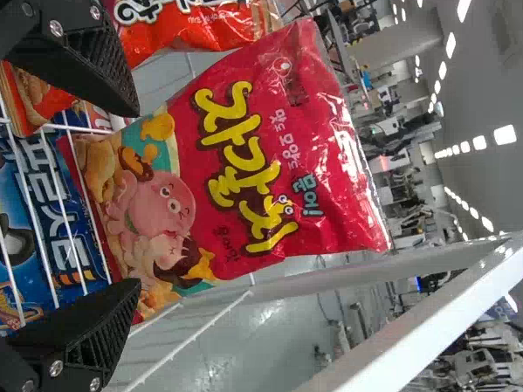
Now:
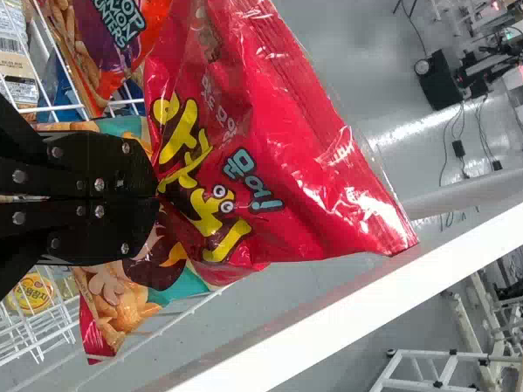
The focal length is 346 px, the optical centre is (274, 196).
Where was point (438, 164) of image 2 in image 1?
hidden
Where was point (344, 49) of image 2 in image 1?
hidden
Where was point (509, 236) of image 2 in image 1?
[481, 301]
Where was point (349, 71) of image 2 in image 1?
hidden
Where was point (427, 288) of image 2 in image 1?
[436, 347]
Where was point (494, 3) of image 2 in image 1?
[365, 103]
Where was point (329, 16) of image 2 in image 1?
hidden
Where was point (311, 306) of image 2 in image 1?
[348, 367]
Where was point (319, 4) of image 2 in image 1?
hidden
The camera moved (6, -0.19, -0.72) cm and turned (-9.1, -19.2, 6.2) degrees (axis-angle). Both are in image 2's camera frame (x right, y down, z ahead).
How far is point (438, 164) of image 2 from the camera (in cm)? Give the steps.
In image 1: hidden, so can't triangulate
Estimated depth ~ 345.1 cm
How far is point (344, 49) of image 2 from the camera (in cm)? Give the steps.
In image 1: hidden, so can't triangulate
Estimated depth ~ 292.0 cm
